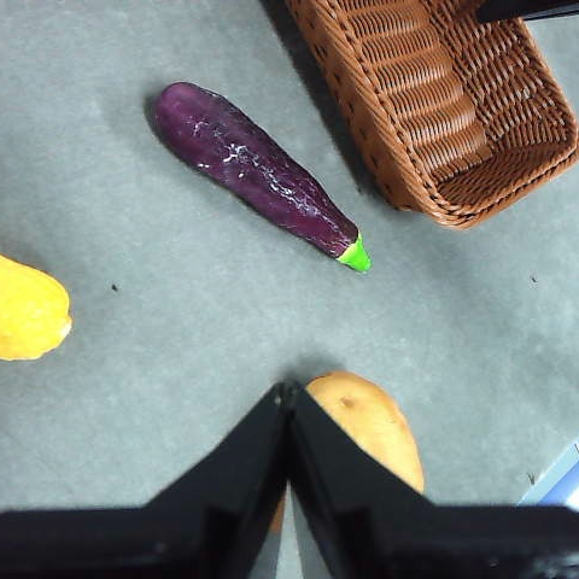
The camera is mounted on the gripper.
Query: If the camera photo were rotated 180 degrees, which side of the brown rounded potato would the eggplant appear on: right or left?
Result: right
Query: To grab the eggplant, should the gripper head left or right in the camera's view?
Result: left
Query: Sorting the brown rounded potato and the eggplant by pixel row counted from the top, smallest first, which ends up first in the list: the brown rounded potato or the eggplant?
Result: the eggplant
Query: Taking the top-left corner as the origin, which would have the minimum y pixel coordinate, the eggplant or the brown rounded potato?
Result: the eggplant
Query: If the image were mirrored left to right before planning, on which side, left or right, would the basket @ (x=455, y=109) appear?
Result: left
